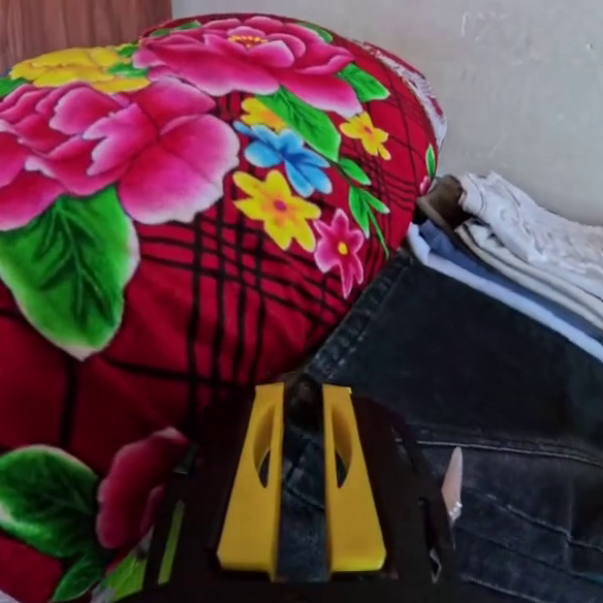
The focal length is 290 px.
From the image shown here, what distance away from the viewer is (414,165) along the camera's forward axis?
0.450 m

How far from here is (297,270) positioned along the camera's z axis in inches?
9.87

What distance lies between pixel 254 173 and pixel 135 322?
0.176 meters

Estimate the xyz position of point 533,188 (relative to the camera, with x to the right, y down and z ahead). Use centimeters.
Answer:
(62.9, -36.3, 65.2)

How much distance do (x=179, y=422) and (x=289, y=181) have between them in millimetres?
237

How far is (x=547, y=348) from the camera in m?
0.345

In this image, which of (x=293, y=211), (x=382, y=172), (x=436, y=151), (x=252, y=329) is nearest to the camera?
(x=252, y=329)

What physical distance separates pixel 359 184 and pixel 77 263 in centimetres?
31.6

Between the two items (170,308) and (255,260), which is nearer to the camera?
(170,308)

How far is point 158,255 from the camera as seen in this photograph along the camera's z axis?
0.176 metres

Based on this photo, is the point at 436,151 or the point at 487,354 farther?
the point at 436,151

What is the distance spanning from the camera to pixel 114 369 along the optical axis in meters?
0.135

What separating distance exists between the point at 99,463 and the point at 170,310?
96mm

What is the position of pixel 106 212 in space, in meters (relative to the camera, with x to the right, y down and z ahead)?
(-0.127, -0.067, 0.170)

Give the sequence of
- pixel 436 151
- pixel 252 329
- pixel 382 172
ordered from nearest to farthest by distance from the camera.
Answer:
pixel 252 329
pixel 382 172
pixel 436 151

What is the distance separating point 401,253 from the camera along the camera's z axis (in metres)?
0.464

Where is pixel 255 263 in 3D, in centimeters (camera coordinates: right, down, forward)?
(-3.4, -2.9, 22.2)

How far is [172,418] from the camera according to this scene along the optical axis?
14.7 cm

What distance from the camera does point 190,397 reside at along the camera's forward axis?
6.26 inches

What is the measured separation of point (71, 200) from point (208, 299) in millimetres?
119

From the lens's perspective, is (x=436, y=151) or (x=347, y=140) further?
(x=436, y=151)

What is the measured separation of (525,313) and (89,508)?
0.570m

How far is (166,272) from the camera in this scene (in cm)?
17.4
